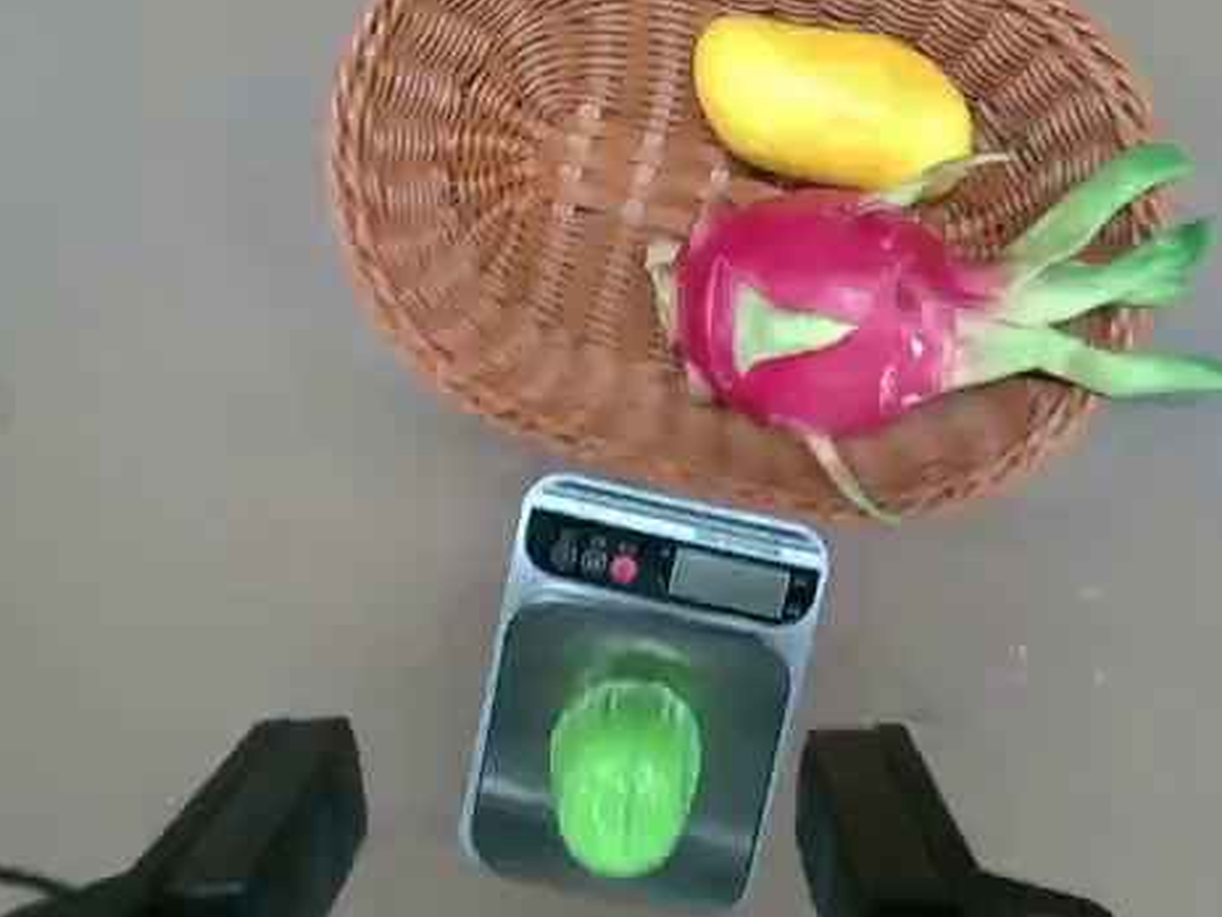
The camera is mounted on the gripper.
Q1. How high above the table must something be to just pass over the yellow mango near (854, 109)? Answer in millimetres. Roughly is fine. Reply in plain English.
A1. The top of the yellow mango near (854, 109) is 71 mm above the table.

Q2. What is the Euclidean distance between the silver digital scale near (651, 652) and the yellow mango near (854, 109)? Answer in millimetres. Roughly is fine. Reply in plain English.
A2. A string stretched from the silver digital scale near (651, 652) to the yellow mango near (854, 109) would measure 260 mm.

